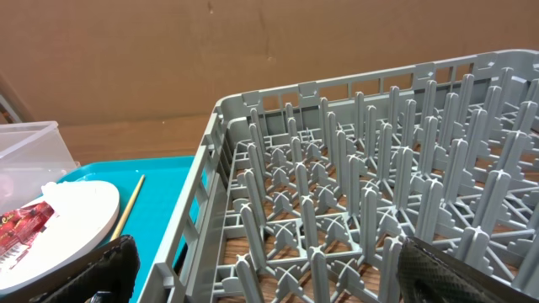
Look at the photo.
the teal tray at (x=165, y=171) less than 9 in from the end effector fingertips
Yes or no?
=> No
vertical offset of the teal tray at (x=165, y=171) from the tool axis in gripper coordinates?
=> Down: 6.3 in
